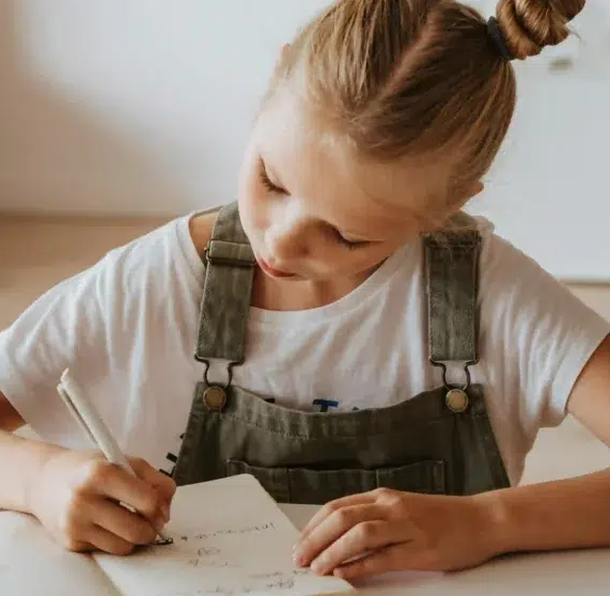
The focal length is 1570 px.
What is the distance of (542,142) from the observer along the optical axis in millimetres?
3665

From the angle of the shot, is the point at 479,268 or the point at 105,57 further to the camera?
the point at 105,57

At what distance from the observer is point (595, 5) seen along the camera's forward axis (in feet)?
12.1

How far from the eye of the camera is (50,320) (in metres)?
1.35

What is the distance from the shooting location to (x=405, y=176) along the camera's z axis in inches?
46.2

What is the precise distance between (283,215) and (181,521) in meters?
0.24

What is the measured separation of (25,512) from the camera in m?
1.14

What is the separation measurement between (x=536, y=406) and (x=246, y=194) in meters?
0.34

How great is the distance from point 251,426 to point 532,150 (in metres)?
2.43

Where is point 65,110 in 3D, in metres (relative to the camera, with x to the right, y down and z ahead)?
(-0.61, -0.48, 4.01)

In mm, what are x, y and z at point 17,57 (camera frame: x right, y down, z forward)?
(-728, -610, 3984)

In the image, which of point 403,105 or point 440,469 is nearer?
point 403,105

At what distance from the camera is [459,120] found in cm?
118

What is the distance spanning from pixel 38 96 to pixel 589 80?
1.38m

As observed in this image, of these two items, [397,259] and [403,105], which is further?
[397,259]

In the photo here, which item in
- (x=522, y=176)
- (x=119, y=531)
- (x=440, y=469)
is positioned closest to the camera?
(x=119, y=531)

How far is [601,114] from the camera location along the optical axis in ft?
12.0

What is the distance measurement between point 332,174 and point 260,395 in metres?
0.29

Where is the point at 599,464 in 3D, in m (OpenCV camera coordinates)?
(0.50, 0.28, 2.67)

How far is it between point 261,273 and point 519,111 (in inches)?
90.7

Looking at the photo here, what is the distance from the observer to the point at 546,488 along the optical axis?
1.15 metres

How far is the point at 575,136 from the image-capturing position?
3.66m

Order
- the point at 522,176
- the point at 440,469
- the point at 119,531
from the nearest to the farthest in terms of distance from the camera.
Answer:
the point at 119,531, the point at 440,469, the point at 522,176
